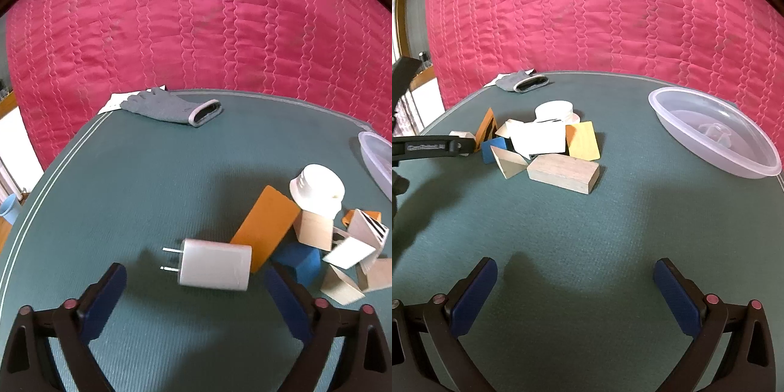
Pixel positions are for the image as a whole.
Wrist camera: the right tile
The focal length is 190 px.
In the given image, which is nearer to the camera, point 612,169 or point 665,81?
point 612,169

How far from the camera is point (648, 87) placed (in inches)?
14.05

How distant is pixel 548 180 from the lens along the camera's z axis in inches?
6.28

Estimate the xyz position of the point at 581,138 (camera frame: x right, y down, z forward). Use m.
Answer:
(-0.005, -0.057, 0.179)

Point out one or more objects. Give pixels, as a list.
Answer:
- clear bowl (713, 133)

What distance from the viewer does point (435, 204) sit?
0.491 ft

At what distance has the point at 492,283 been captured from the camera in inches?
3.61

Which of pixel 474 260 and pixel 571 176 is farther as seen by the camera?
pixel 571 176

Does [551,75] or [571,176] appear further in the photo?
[551,75]

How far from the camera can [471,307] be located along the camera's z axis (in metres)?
0.06

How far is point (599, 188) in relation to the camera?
15.9cm

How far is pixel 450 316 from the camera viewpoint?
0.152ft

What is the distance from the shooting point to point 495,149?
0.16 meters

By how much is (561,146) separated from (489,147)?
88mm

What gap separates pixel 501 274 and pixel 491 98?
0.41 meters

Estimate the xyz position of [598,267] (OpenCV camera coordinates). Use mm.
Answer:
(7, 46, 115)

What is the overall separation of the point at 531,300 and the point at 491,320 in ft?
0.11

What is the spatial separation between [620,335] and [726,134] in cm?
30.9
